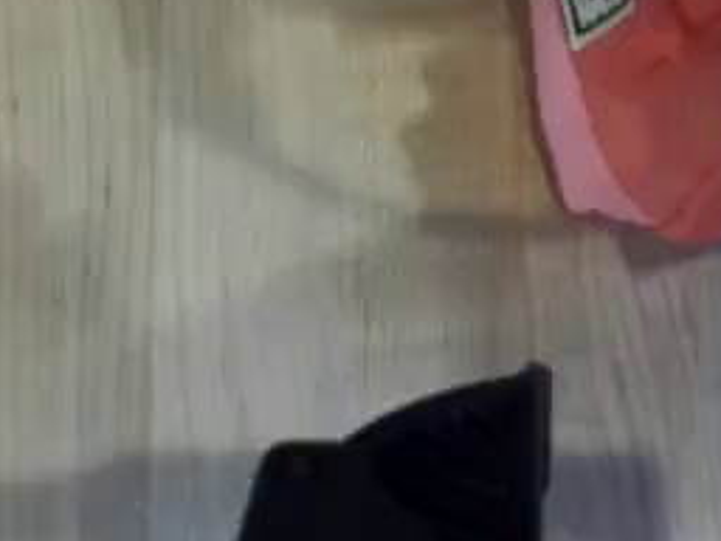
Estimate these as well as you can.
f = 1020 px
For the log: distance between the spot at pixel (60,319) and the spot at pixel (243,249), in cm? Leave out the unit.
4.6

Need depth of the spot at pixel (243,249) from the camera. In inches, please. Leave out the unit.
10.5

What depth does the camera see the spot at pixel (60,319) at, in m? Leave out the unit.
0.263

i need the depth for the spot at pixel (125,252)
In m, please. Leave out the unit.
0.268

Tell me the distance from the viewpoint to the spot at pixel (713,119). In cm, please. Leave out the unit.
21.8

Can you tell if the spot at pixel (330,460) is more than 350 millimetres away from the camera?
no

